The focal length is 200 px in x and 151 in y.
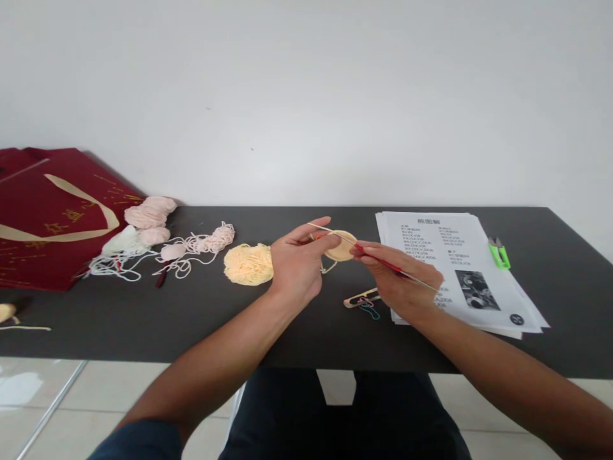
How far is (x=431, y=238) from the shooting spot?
0.407m

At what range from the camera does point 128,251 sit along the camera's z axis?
1.432 feet

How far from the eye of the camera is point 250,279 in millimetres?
345

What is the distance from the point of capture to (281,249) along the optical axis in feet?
0.837

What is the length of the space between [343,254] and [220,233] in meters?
0.281

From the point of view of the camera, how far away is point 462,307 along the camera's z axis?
0.308 metres

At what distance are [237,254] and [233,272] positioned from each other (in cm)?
4.2

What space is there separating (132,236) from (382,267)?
1.745 feet

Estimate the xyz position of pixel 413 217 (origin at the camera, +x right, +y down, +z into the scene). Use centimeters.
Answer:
(25.6, -4.0, 45.5)

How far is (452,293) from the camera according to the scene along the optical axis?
0.326 metres

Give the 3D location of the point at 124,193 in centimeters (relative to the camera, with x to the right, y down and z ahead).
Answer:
(-42.1, -11.3, 47.7)

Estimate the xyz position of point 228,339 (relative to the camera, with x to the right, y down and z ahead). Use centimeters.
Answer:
(-8.7, 16.4, 22.8)

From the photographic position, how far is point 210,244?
0.415m

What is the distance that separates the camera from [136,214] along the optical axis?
440 mm

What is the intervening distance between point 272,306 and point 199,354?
4.47 inches

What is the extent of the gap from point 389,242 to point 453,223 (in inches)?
6.81

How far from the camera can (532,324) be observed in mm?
287
